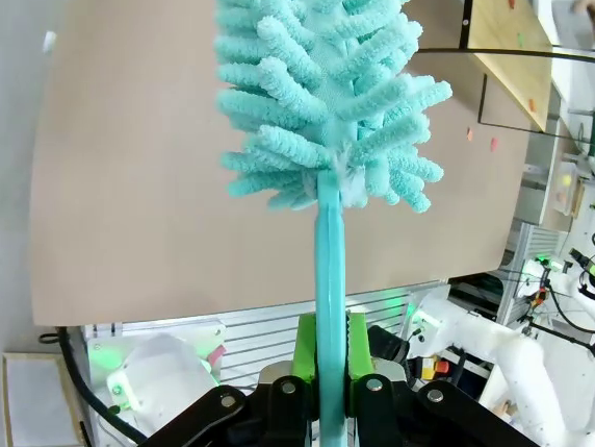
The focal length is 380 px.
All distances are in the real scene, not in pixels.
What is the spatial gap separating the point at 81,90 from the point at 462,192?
0.75 m

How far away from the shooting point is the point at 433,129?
0.66 m

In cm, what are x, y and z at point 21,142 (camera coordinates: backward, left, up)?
(-90.9, 83.7, 25.5)

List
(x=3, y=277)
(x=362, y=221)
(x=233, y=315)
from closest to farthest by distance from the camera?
(x=362, y=221) → (x=233, y=315) → (x=3, y=277)

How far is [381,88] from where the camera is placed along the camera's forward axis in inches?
4.13

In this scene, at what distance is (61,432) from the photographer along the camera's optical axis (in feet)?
2.69

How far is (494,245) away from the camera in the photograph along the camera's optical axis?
1.00 metres

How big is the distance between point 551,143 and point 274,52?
2.08m

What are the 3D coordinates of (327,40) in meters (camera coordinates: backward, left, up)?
(-0.112, -0.010, 0.059)

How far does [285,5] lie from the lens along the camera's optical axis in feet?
0.35

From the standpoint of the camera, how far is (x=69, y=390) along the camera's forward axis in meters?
0.99

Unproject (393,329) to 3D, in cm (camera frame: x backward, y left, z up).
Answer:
(-102.0, -27.4, -30.1)

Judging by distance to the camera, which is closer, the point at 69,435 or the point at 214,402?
the point at 214,402

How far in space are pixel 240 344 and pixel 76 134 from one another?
1.654 feet

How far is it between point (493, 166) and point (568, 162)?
137.9 centimetres

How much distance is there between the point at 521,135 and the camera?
3.180 feet

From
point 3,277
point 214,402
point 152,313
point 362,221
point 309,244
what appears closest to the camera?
point 214,402

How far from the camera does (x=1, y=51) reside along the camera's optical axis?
2.565 ft

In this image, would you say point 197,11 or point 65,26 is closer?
point 65,26

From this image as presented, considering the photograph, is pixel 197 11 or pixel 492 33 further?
pixel 492 33

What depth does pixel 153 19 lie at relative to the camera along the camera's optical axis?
0.32 metres

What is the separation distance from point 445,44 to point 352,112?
25.68 inches

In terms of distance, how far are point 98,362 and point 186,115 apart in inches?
15.57
